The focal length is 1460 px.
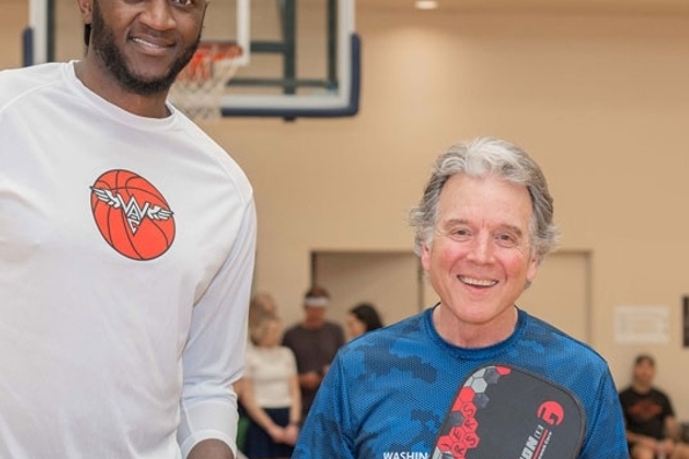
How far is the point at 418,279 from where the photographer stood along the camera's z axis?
15148 millimetres

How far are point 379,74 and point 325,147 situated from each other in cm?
91

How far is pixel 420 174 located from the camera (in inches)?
582

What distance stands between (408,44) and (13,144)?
1269 cm

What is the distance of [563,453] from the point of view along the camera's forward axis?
2.48 m

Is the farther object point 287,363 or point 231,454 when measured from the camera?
point 287,363

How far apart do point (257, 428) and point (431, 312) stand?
924 centimetres

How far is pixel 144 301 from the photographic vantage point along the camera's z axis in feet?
7.92

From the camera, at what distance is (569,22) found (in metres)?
15.2

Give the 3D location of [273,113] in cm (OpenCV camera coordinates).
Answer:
(-41, -67, 842)

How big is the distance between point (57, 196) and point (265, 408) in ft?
31.5

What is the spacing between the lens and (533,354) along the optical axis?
261 centimetres

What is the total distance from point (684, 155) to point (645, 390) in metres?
2.56

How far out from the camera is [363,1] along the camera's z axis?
567 inches

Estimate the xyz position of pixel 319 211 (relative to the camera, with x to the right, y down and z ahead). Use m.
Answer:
(-0.26, -0.18, 14.64)

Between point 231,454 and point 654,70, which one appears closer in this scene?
point 231,454

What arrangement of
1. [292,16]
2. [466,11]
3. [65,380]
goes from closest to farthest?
[65,380] < [292,16] < [466,11]

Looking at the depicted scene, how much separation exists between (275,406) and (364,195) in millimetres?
3434

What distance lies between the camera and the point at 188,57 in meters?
2.52

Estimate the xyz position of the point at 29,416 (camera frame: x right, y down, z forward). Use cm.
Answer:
(-51, 30, 234)

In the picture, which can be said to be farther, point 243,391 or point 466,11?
point 466,11

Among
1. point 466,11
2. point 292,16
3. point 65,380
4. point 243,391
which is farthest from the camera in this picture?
point 466,11

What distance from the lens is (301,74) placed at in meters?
8.58
